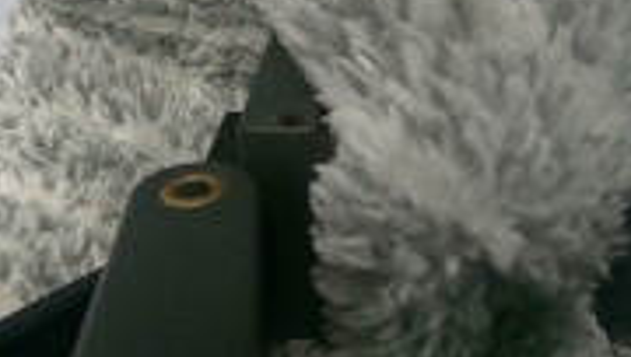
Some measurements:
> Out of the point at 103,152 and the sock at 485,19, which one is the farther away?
That's the point at 103,152.
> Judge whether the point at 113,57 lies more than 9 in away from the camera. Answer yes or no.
No
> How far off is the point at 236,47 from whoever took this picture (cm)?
Depth: 10.6 cm.
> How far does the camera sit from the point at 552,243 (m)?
Around 0.072 m.
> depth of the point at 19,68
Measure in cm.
Roughly 10.9 cm from the viewpoint.
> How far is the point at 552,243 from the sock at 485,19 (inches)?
Estimated: 0.9 in.
